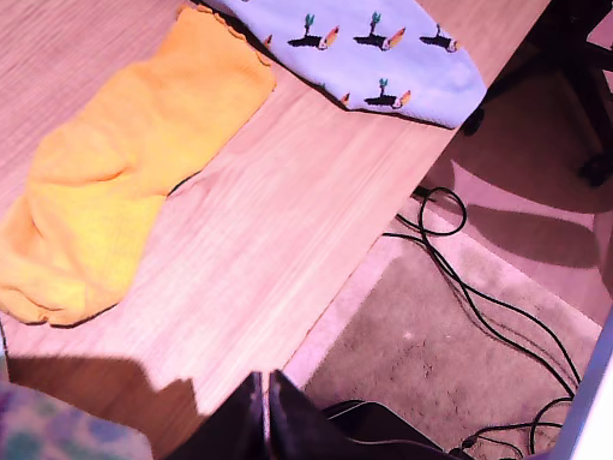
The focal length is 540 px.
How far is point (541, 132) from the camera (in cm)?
150.3
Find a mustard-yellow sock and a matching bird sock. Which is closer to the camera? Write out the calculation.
Mustard-yellow sock: at (125, 155), depth ~ 29.1 cm
Matching bird sock: at (359, 29), depth ~ 34.9 cm
Depths: 29.1 < 34.9
Closer: mustard-yellow sock
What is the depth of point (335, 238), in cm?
30.7
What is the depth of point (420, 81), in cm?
34.7
